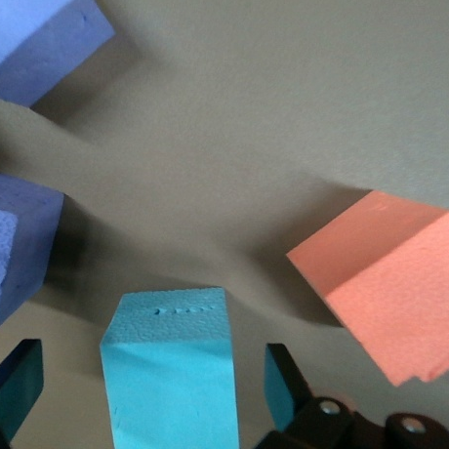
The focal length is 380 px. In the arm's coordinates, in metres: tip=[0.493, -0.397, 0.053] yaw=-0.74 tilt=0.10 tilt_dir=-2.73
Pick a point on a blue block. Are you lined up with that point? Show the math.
Blue block: at (170, 371)
Where the gripper would land: (154, 361)
Offset right in the image: about 0.008 m
Offset up in the image: about 0.000 m
Image right, in the arm's axes = (cos(yaw), sin(yaw)) = (cos(-0.74), sin(-0.74)) = (0.738, -0.674)
Image up, in the arm's axes = (-sin(yaw), cos(yaw)) = (0.674, 0.738)
Move = offset right * image right + offset up * image up = 0.008 * (0.738, -0.674) + 0.000 * (0.674, 0.738) = (0.006, -0.005) m
Target = tip + move = (0.493, -0.397) + (0.006, -0.005) = (0.499, -0.402) m
Distance to move = sqrt(0.006^2 + (-0.005)^2) = 0.008 m
Lined up (within 0.02 m)? 0.008 < 0.02, so yes
